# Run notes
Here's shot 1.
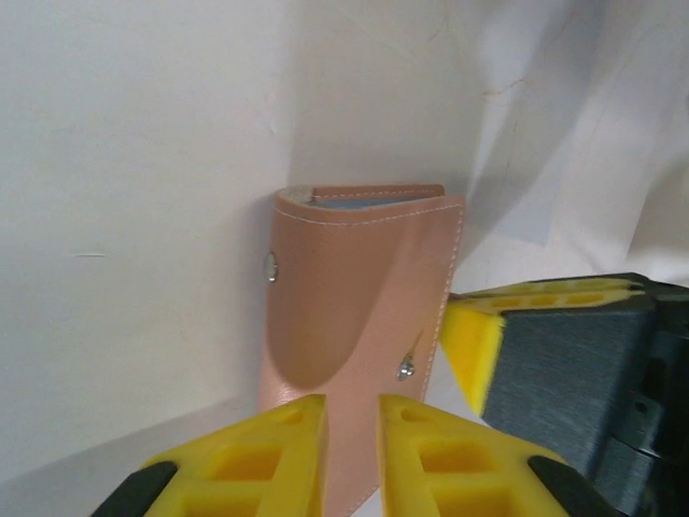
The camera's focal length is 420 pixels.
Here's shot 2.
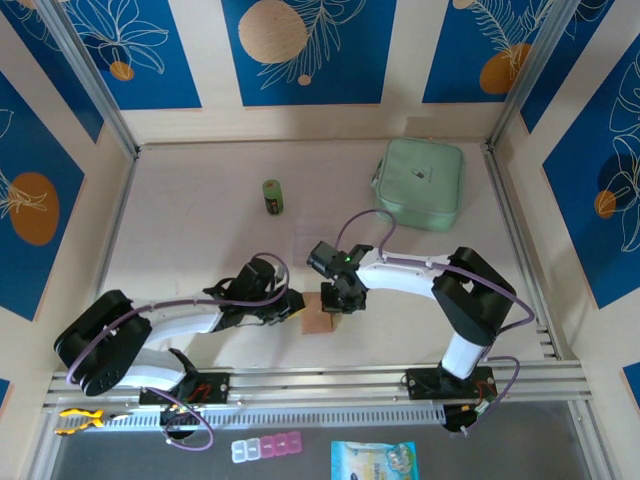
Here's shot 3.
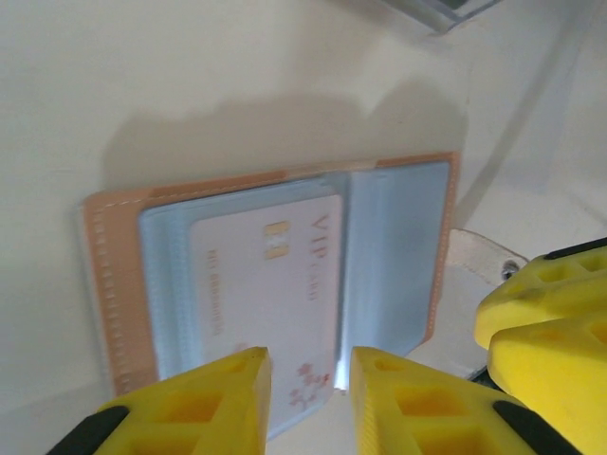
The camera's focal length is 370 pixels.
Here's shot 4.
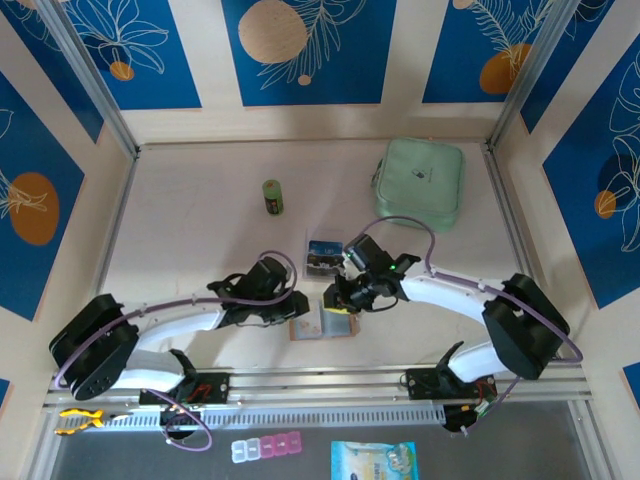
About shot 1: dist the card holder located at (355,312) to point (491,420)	6.4cm.
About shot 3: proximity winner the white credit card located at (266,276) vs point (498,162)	The white credit card located at (266,276).
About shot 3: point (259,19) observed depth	10.3cm.
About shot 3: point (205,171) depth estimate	10.5cm.
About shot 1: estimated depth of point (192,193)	8.4cm.
